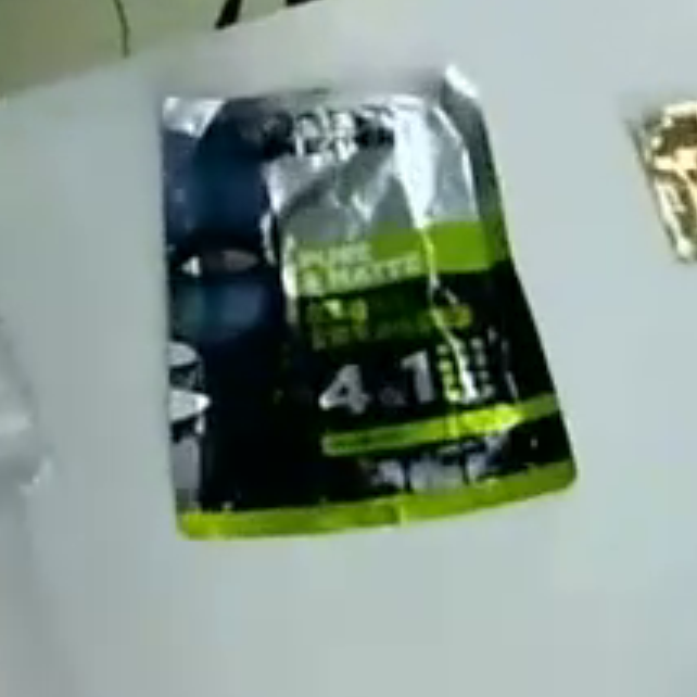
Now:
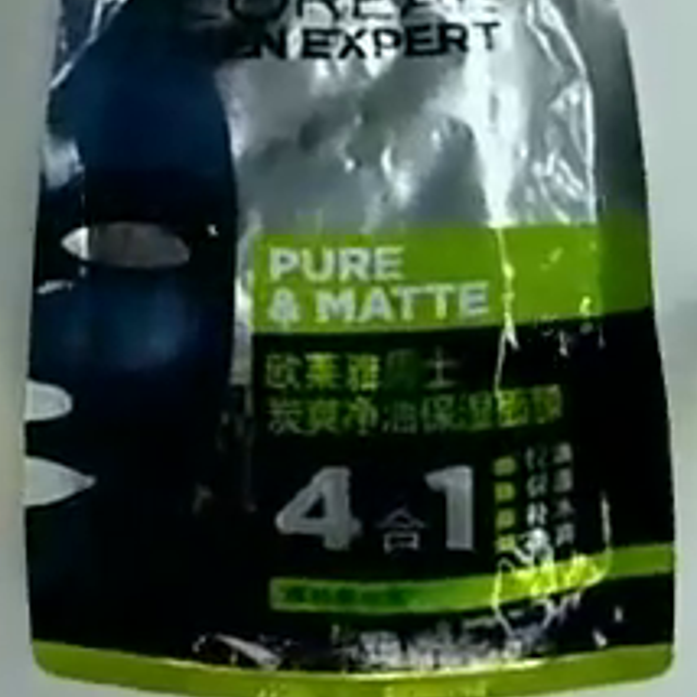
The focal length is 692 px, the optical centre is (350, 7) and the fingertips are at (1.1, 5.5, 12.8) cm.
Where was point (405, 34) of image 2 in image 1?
[360, 136]
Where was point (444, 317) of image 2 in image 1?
[397, 276]
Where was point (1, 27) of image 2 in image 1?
[123, 156]
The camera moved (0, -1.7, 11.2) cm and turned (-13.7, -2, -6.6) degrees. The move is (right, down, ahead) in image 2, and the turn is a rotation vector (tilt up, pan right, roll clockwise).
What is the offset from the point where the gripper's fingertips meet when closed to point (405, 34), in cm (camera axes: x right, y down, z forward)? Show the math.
Same point in image 1: (360, 136)
Lens distortion: too large to triangulate
Depth: about 13.3 cm
Right of the camera = (x - centre x) * depth / focal length = (405 - 350) * 13.3 / 692 = 1.1 cm
Down from the camera = (y - centre y) * depth / focal length = (34 - 7) * 13.3 / 692 = 0.5 cm
From the fingertips = (right, down, depth) - fingertips = (1.1, 0.5, 13.3) - (1.1, 5.5, 12.8) = (0.0, -5.0, 0.5) cm
Between the fingers? no
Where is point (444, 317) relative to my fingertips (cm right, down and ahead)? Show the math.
Same point in image 1: (397, 276)
Lens distortion: significant, but it mostly cancels in the depth
With the camera's turn undone = (397, 276) rotated by (13.7, 2, 6.6) degrees = (398, 104)
Parallax in y = 104 - 317 = -213 px
Pixels from centre = 104 - 7 = 97 px
Depth = (focal length * move down - pixels from centre * move ahead) / parallax = (692 * (-1.7) - 97 * 11.2) / (-213) = (-1176.4 - 1086.4) / (-213) = -2262.8 / (-213) = 10.6 cm
Right of the camera: about 1.6 cm
Down from the camera: about 5.2 cm
From the fingertips = (right, down, depth) - fingertips = (1.6, 5.2, 10.6) - (1.1, 5.5, 12.8) = (0.5, -0.3, -2.2) cm
Between the fingers? yes
